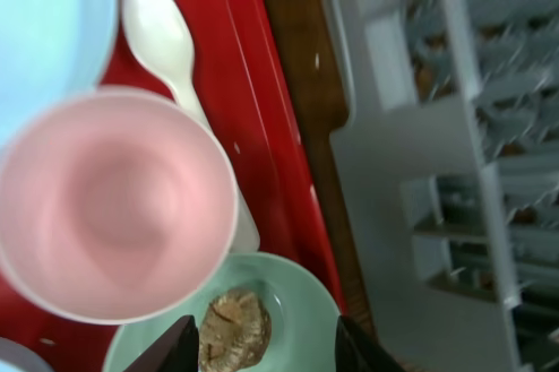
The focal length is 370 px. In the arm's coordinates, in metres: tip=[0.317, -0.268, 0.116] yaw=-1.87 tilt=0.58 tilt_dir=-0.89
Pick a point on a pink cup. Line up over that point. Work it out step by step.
Pink cup: pixel (109, 197)
Where the gripper would land: (197, 268)
Error right in the image ~ -0.045 m
Error up in the image ~ 0.038 m
Image right, in the arm's axes = (cos(yaw), sin(yaw)) = (cos(-1.87), sin(-1.87)) = (-0.295, -0.956)
Image up, in the arm's axes = (-sin(yaw), cos(yaw)) = (0.956, -0.295)
Move = error right * image right + error up * image up = -0.045 * (-0.295, -0.956) + 0.038 * (0.956, -0.295) = (0.050, 0.032) m
Target = tip + move = (0.317, -0.268) + (0.050, 0.032) = (0.367, -0.236) m
Distance to move = sqrt(0.050**2 + 0.032**2) = 0.059 m
Already lined up (within 0.02 m)? 0.059 >= 0.02, so no
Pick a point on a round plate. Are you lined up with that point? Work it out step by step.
Round plate: pixel (6, 55)
Where the gripper would land: (197, 268)
Error right in the image ~ -0.092 m
Error up in the image ~ 0.105 m
Image right, in the arm's axes = (cos(yaw), sin(yaw)) = (cos(-1.87), sin(-1.87)) = (-0.295, -0.956)
Image up, in the arm's axes = (-sin(yaw), cos(yaw)) = (0.956, -0.295)
Move = error right * image right + error up * image up = -0.092 * (-0.295, -0.956) + 0.105 * (0.956, -0.295) = (0.128, 0.057) m
Target = tip + move = (0.317, -0.268) + (0.128, 0.057) = (0.445, -0.211) m
Distance to move = sqrt(0.128**2 + 0.057**2) = 0.140 m
Lined up (within 0.02 m)? 0.140 >= 0.02, so no
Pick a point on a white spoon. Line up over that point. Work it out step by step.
White spoon: pixel (154, 24)
Where the gripper would land: (197, 268)
Error right in the image ~ -0.025 m
Error up in the image ~ 0.127 m
Image right, in the arm's axes = (cos(yaw), sin(yaw)) = (cos(-1.87), sin(-1.87)) = (-0.295, -0.956)
Image up, in the arm's axes = (-sin(yaw), cos(yaw)) = (0.956, -0.295)
Move = error right * image right + error up * image up = -0.025 * (-0.295, -0.956) + 0.127 * (0.956, -0.295) = (0.129, -0.014) m
Target = tip + move = (0.317, -0.268) + (0.129, -0.014) = (0.446, -0.282) m
Distance to move = sqrt(0.129**2 + (-0.014)**2) = 0.130 m
Already lined up (within 0.02 m)? 0.130 >= 0.02, so no
